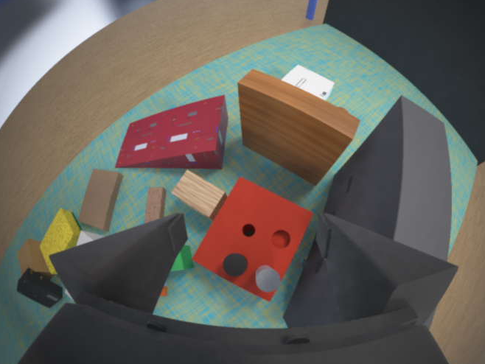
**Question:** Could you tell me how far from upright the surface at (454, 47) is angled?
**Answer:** 0°.

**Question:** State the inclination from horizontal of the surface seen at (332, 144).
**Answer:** 90°.

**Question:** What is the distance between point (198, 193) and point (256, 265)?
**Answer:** 10cm.

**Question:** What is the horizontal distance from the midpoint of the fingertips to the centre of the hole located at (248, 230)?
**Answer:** 1cm.

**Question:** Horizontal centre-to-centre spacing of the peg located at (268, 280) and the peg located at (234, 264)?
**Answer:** 3cm.

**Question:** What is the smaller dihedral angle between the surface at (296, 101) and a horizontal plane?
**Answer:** 0°.

